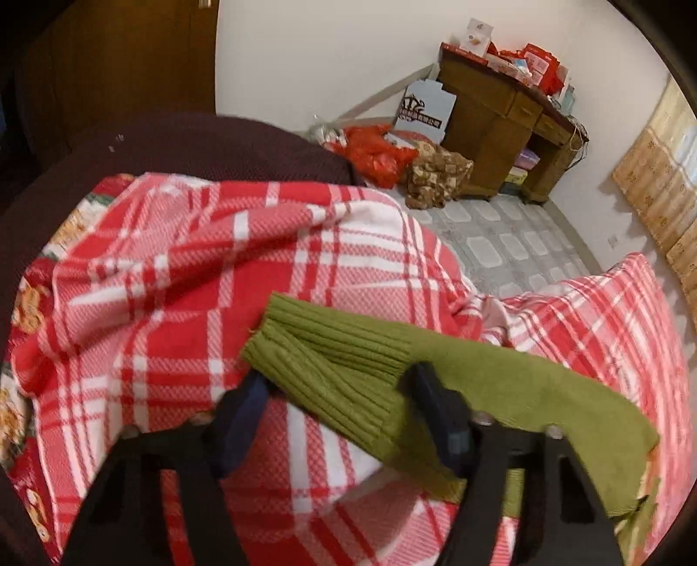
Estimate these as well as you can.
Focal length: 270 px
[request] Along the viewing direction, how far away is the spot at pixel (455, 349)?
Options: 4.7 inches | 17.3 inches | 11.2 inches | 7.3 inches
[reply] 4.7 inches
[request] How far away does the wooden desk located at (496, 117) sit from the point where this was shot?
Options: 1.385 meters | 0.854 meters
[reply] 0.854 meters
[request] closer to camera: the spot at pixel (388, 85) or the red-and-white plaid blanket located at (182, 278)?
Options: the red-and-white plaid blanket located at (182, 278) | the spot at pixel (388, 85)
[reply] the red-and-white plaid blanket located at (182, 278)
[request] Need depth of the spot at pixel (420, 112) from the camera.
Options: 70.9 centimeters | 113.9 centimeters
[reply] 113.9 centimeters
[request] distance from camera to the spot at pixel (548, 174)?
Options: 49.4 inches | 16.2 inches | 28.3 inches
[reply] 49.4 inches
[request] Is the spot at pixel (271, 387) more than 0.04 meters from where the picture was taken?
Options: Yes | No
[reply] Yes
